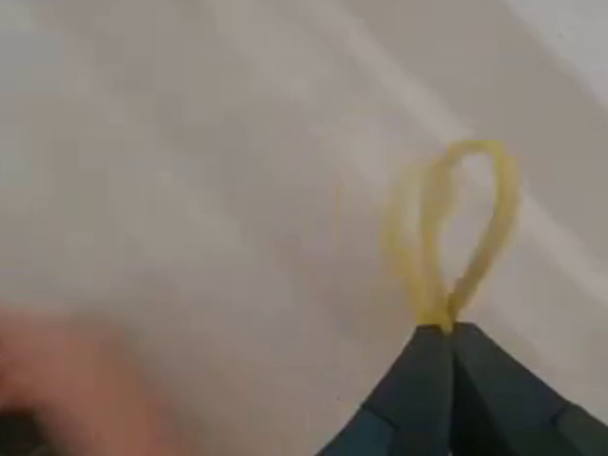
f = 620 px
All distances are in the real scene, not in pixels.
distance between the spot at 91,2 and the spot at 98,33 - 1.4 centimetres
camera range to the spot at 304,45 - 25.7 centimetres
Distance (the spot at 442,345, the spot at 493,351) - 0.8 centimetres
